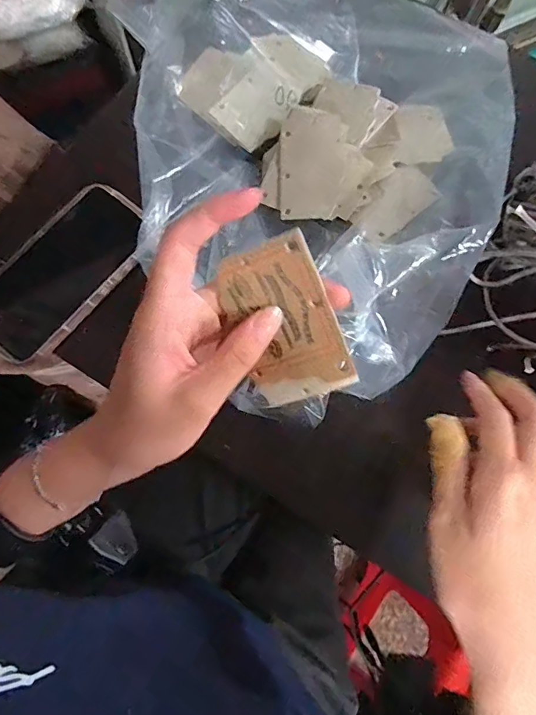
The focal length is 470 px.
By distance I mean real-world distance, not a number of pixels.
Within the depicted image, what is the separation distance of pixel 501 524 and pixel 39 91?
3.010ft

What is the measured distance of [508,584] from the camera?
22.4cm

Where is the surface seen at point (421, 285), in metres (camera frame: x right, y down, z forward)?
(0.107, -0.050, 0.321)

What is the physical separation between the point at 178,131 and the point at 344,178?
161 millimetres

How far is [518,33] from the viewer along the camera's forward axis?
1.019 m

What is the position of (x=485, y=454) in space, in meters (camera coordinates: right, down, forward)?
(0.119, 0.052, 0.254)

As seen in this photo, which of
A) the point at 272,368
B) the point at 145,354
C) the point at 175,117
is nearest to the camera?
the point at 145,354

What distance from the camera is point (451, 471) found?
0.256m

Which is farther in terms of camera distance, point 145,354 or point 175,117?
point 175,117

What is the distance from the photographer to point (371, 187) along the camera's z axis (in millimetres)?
405

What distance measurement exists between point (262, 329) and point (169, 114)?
0.965 feet

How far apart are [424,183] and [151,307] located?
0.312 m

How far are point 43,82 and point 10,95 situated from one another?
0.057m

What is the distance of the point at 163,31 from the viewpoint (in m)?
0.392

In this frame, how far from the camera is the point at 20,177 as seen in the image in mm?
442

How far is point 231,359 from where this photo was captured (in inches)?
8.68

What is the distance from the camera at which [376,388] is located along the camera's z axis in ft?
1.186

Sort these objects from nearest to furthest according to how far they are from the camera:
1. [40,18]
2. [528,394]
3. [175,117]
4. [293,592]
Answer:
1. [528,394]
2. [175,117]
3. [293,592]
4. [40,18]

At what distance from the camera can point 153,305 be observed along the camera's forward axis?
0.212 meters

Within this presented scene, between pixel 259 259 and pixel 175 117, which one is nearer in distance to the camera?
pixel 259 259

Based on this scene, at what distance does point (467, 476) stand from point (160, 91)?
390 mm

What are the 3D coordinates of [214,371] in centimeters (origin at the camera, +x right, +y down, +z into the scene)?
(-2.5, 0.6, 22.0)

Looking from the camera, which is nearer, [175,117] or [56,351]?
[56,351]
